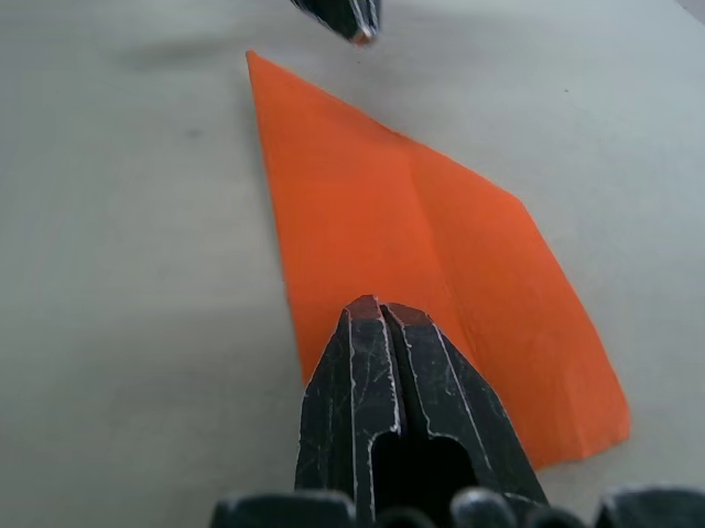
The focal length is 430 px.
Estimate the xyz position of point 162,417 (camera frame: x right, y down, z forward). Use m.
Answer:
(-0.038, 0.031, 0.085)

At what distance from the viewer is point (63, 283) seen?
0.096 m

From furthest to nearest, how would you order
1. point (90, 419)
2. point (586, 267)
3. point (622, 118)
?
point (622, 118) > point (586, 267) > point (90, 419)

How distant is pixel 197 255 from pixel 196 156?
0.107 ft

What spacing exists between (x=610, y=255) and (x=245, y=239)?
99 millimetres

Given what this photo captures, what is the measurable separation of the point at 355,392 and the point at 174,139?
9.6 centimetres

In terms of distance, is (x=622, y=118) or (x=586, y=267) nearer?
(x=586, y=267)

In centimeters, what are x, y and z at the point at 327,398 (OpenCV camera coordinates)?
(-0.4, 2.1, 6.5)

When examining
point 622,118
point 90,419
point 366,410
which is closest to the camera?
point 366,410

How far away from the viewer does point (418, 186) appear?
12.6cm

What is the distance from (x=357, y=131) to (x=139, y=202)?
66mm

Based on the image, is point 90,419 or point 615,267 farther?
point 615,267

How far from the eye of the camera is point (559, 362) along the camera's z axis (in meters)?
0.099

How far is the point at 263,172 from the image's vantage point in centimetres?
12.2

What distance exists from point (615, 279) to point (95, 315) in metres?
0.128

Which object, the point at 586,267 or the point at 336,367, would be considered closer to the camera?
the point at 336,367

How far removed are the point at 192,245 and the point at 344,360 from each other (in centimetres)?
5.7

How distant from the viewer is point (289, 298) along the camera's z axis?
0.337 ft

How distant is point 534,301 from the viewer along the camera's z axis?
105mm

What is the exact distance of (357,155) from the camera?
0.420ft

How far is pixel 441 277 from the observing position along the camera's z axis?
0.113m

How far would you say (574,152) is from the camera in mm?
141

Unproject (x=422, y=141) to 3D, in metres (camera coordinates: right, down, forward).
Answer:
(0.021, -0.038, 0.136)
